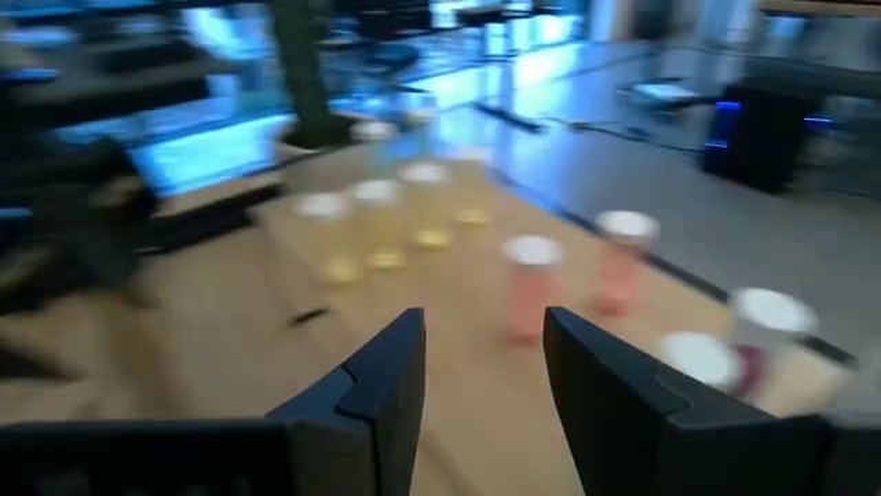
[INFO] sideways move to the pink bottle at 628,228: 0.088 metres right.
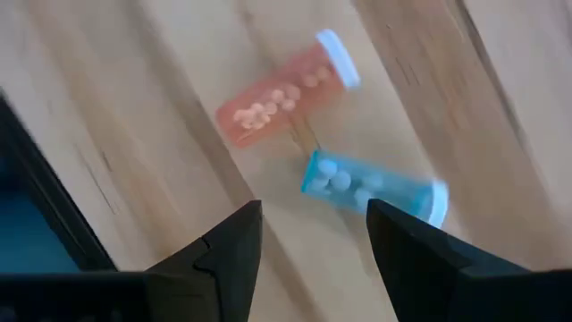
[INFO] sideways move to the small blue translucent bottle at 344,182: 0.016 metres right.
